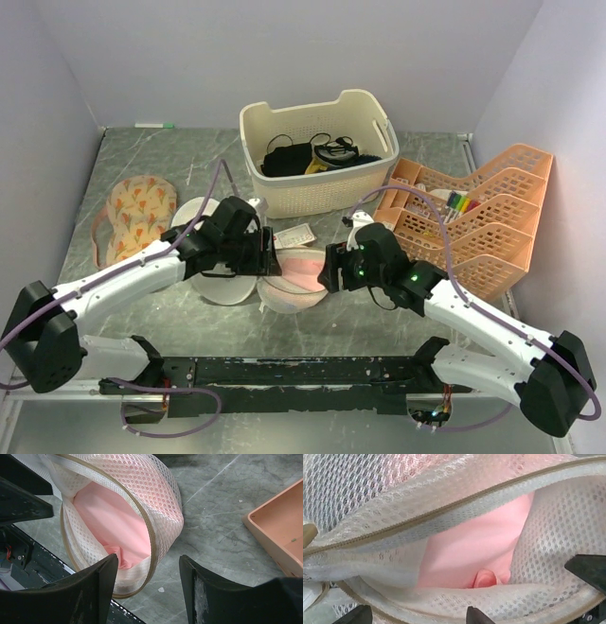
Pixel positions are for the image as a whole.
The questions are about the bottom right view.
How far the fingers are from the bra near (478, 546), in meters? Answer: That's about 0.076 meters.
